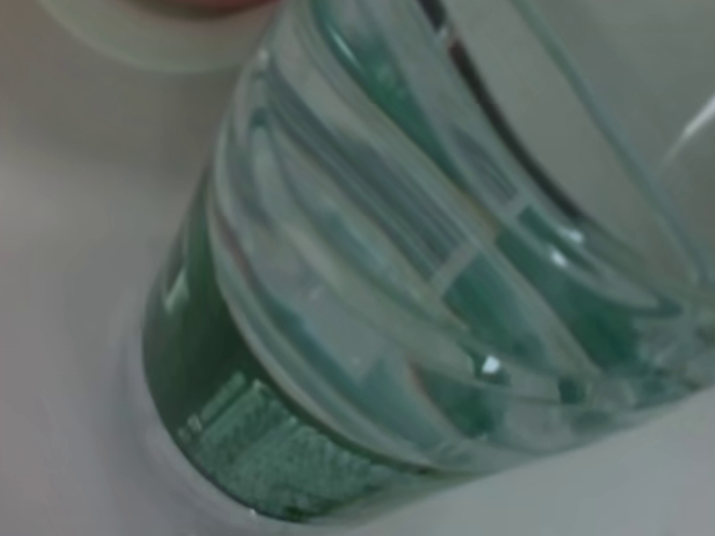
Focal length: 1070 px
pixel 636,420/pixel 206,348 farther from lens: Pixel 636,420.
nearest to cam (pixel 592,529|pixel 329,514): Pixel 329,514.
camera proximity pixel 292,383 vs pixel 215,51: Pixel 292,383.
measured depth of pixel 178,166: 213 mm.
